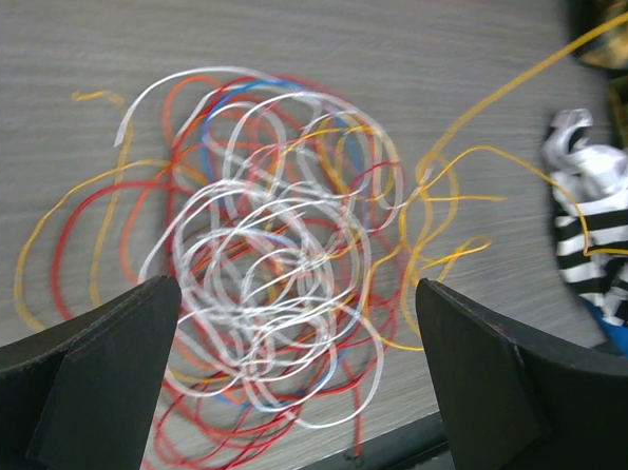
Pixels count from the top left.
true distance the point at column 613, row 231 to the point at column 100, row 226	53.3 centimeters
the point at column 100, row 226 z-depth	27.5 centimeters
direct distance the point at column 410, row 405–the point at column 439, row 173	23.3 centimeters
the point at column 144, row 371 distance from viewpoint	11.5 centimeters
the point at column 439, row 173 distance from viewpoint	43.2 centimeters
nearer to lens (the point at column 319, row 55 / the point at column 430, row 329)	the point at column 430, row 329
